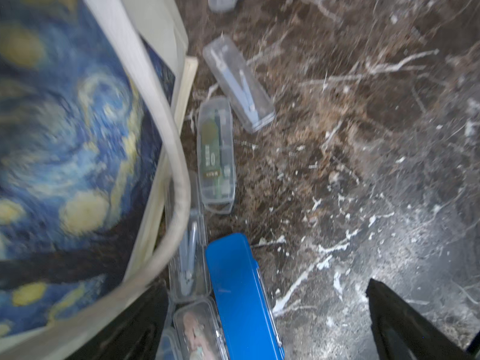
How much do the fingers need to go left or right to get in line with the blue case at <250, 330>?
Left 1.7 cm
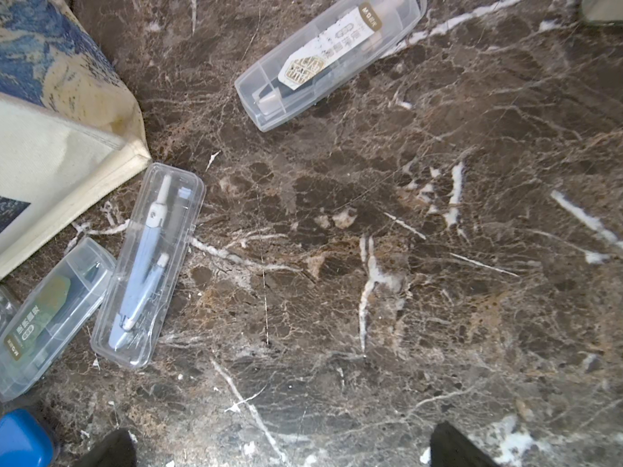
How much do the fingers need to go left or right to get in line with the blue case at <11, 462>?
Left 19.9 cm
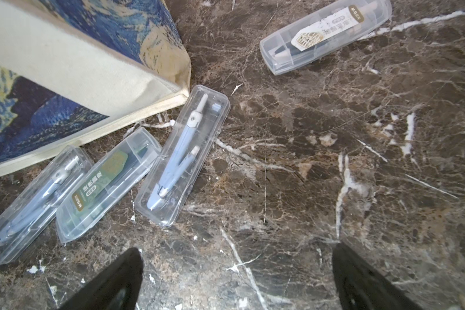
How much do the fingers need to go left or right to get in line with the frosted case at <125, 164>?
Left 12.0 cm
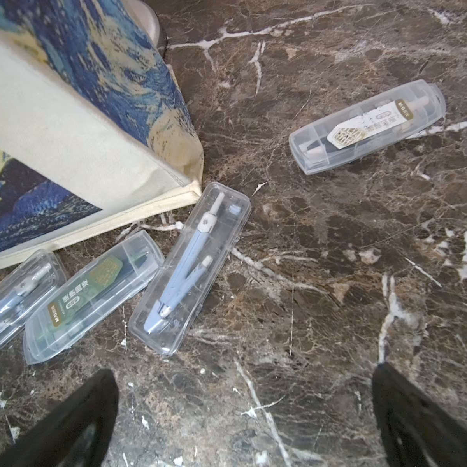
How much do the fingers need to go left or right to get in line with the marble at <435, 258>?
Right 14.8 cm
